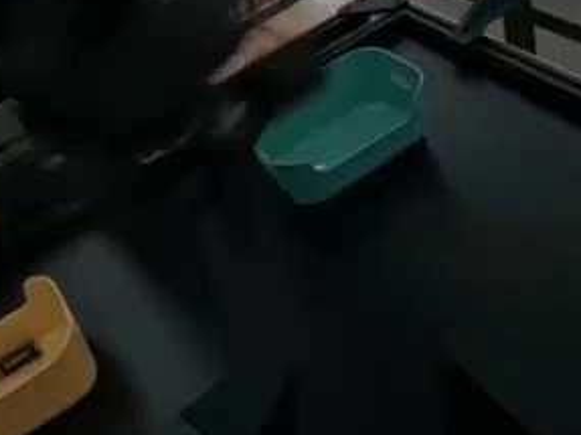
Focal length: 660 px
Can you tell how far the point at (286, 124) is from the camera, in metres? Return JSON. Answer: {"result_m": 0.619}
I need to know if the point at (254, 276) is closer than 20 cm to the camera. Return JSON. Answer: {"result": false}
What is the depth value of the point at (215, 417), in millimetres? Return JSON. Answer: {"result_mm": 72}
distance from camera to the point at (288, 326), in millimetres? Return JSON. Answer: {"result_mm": 491}
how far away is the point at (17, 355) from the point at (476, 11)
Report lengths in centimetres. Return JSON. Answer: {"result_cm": 52.8}
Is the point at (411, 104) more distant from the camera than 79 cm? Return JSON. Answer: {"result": false}
